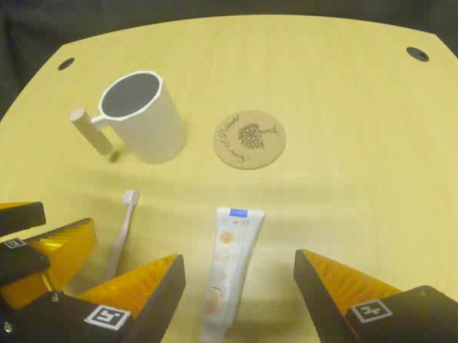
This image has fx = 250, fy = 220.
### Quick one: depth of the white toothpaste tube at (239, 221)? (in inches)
8.4 in.

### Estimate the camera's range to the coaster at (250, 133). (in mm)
275 mm.

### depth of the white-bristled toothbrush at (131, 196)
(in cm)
24.2 cm.

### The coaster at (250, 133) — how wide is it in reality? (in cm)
7.9 cm.

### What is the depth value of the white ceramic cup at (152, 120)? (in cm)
21.1 cm.

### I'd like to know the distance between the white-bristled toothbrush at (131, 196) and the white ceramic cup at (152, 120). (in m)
0.093 m.

